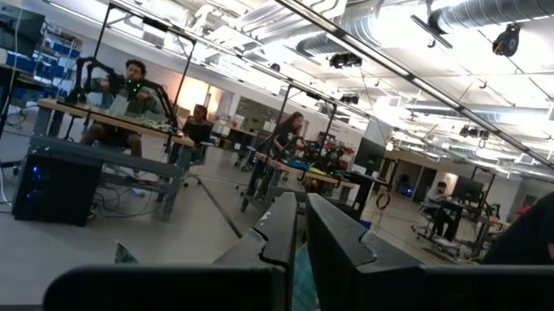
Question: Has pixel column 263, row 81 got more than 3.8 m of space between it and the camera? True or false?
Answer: True

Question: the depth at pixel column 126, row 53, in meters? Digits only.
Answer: 4.26

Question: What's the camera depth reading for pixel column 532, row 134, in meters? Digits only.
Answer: 4.85

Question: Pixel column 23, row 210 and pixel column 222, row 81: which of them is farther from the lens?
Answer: pixel column 222, row 81

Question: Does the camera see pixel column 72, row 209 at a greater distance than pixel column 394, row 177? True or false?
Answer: False

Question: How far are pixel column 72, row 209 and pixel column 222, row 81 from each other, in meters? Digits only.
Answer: 3.54

